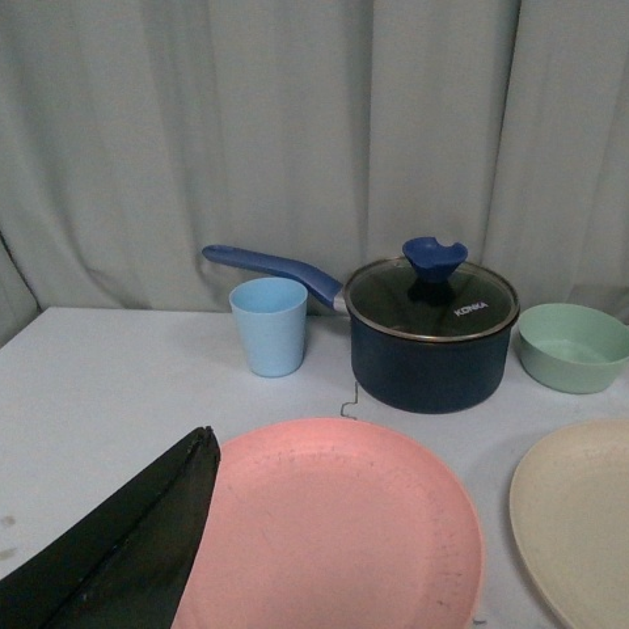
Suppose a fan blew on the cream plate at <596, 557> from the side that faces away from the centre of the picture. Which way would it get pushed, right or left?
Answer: Left.
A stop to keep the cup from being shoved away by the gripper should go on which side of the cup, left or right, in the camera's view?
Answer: Left.
